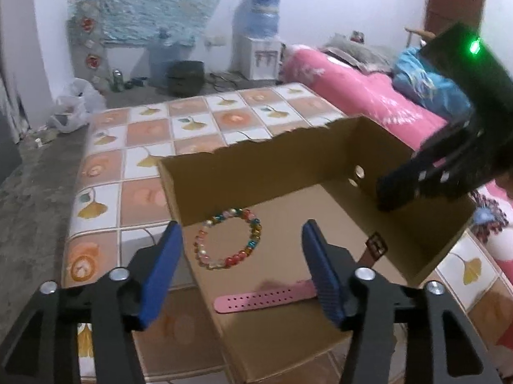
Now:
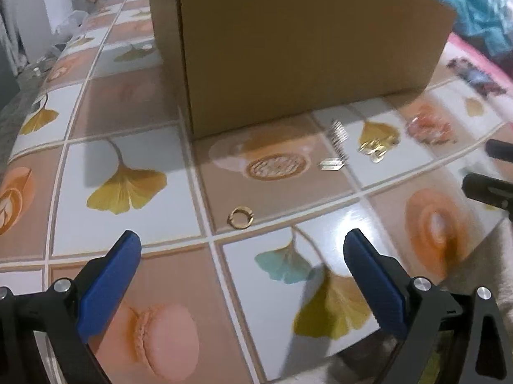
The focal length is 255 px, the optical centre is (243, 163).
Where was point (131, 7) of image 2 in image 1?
[137, 139]
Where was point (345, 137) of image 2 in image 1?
hidden
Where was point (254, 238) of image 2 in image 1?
out of view
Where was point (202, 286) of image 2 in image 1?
out of view
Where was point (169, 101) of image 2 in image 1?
[211, 342]
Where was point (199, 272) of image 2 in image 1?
out of view
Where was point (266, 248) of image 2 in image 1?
out of view
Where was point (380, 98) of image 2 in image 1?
hidden
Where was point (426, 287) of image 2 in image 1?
on the gripper
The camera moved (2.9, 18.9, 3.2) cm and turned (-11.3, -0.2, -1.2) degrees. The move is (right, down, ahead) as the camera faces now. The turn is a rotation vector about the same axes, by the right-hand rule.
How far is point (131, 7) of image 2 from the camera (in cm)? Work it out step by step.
Match in image 1: (137, 139)
Lens distortion: too large to triangulate
Depth ≈ 43.3 cm
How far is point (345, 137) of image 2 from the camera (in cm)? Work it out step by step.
Match in image 1: hidden, so can't triangulate
Depth ≈ 18.7 cm
